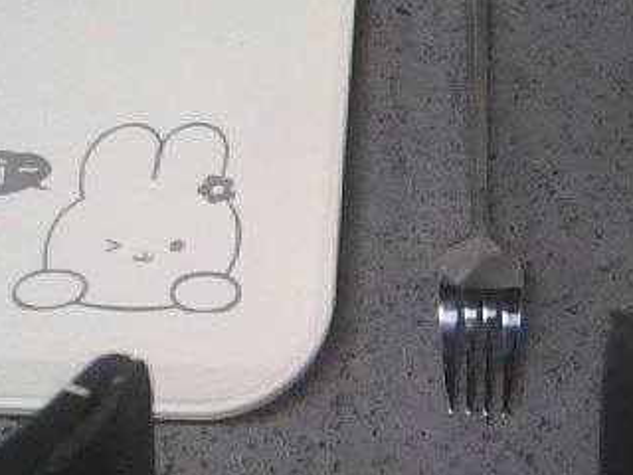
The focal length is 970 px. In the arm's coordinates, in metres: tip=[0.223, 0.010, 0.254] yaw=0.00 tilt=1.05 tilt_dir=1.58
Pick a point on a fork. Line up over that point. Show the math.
Fork: pixel (483, 295)
Spot straight below the gripper: below the picture
Error right in the picture ≈ 0.026 m
Error up in the picture ≈ 0.096 m
Picture right, in the arm's axes = (cos(yaw), sin(yaw)) = (cos(0.00), sin(0.00)) = (1.000, 0.000)
Picture up, in the arm's axes = (-sin(yaw), cos(yaw)) = (0.000, 1.000)
Move = error right × picture right + error up × picture up = 0.026 × (1.000, 0.000) + 0.096 × (0.000, 1.000) = (0.026, 0.096) m
Goal = tip + move = (0.223, 0.010) + (0.026, 0.096) = (0.249, 0.106) m
Distance to move = √(0.026² + 0.096²) = 0.099 m
Lined up to begin with (within 0.02 m)? 0.099 ≥ 0.02, so no
